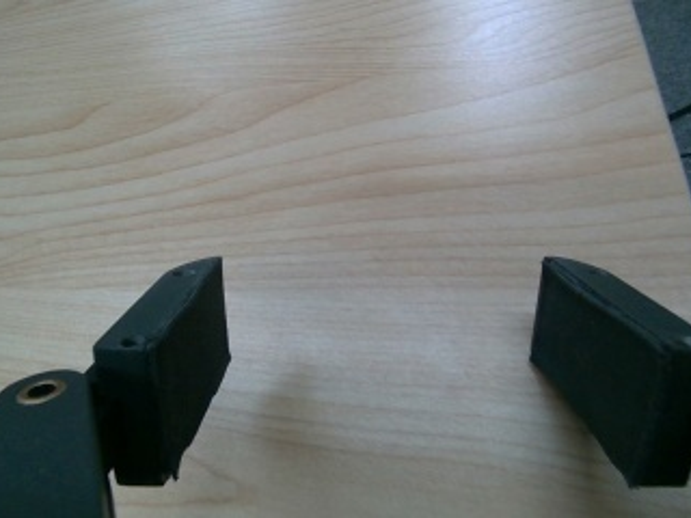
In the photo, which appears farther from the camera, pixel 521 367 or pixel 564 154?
pixel 564 154

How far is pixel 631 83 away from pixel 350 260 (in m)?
0.10

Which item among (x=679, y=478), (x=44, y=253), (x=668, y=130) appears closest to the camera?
(x=679, y=478)

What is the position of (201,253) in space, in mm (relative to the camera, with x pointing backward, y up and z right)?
(-144, 2, -44)

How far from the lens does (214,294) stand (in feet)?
0.31

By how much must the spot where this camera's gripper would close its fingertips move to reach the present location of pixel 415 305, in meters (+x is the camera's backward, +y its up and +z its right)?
(-0.010, -0.004, 0.010)

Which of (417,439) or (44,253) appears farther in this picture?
(44,253)

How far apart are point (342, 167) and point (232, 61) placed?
0.08 metres

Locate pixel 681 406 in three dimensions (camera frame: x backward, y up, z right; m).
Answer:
(-0.064, -0.020, 0.046)

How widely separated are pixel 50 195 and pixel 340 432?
0.14 m

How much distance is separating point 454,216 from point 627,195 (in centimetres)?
4.6

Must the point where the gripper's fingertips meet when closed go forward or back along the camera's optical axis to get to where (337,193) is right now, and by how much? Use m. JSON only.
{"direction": "forward", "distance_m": 0.034}

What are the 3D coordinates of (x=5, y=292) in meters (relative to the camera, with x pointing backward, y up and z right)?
(-0.152, -0.011, -0.112)

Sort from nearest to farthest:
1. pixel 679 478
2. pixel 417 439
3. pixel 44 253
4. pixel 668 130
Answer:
pixel 679 478 → pixel 417 439 → pixel 668 130 → pixel 44 253

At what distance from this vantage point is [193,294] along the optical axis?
0.08 m

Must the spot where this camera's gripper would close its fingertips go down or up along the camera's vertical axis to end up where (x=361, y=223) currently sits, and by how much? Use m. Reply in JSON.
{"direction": "up", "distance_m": 0.019}

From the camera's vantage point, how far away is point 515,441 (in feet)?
0.33

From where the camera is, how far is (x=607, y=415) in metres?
0.07

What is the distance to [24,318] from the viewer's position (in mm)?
145

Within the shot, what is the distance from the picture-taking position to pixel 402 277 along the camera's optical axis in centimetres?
12.7

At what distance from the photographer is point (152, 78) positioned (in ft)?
0.65

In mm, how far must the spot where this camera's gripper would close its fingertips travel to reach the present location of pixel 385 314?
12

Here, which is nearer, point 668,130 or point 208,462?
point 208,462

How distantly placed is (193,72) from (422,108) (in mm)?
100

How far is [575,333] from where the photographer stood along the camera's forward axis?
0.08 metres

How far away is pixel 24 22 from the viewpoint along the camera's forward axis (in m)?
0.25

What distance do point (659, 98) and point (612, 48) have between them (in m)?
0.03
